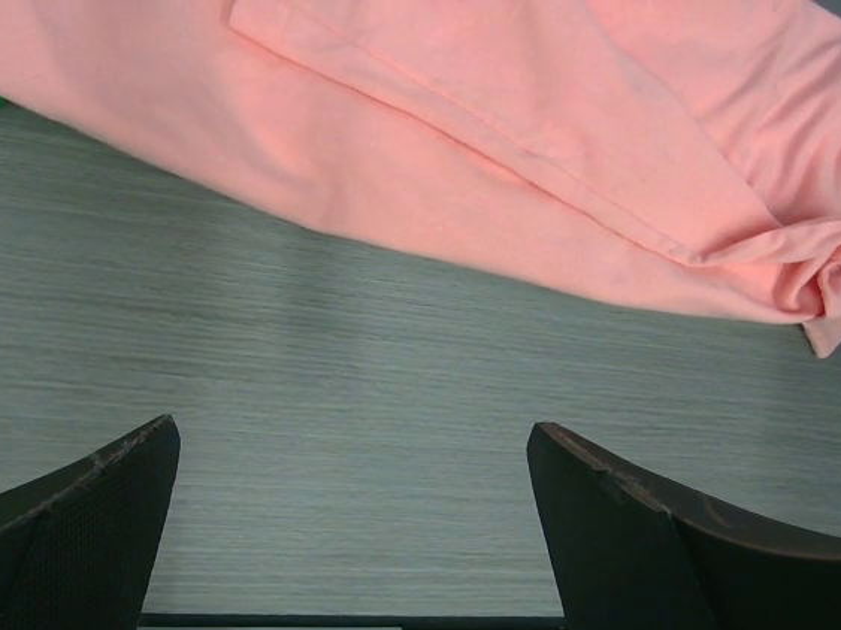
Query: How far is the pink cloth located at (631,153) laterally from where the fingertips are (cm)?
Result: 15.0 to the right
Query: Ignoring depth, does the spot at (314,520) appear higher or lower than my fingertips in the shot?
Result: lower
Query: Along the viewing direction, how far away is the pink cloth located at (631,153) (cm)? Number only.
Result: 32.4
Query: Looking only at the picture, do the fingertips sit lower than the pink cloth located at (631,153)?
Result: yes
